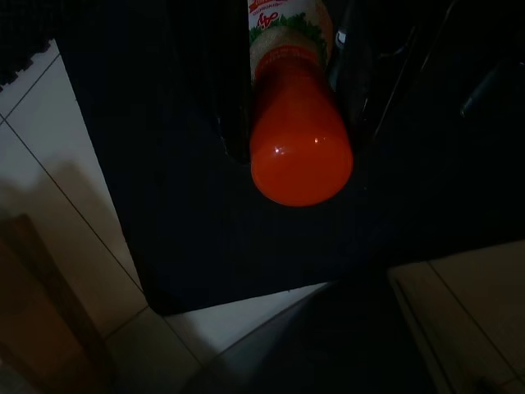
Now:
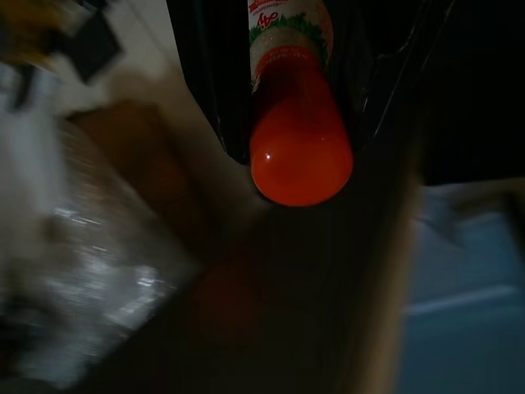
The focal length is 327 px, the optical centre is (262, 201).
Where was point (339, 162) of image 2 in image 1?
on the gripper
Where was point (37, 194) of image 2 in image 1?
out of view
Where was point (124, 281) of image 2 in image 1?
out of view
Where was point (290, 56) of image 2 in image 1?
on the gripper
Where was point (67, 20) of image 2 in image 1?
out of view
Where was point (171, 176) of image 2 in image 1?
[32, 304]
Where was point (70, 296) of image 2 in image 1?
out of view
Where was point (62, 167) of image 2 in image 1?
out of view
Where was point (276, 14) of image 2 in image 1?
moved
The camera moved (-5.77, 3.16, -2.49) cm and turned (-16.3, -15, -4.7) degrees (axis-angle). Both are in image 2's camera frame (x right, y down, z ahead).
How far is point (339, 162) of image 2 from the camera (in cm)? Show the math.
Match in image 1: it moves with the camera, so can't triangulate
Depth by eye ≈ 7.1 cm
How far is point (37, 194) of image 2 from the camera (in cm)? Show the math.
Match in image 1: out of view, so can't triangulate
Depth by eye ≈ 58.3 cm
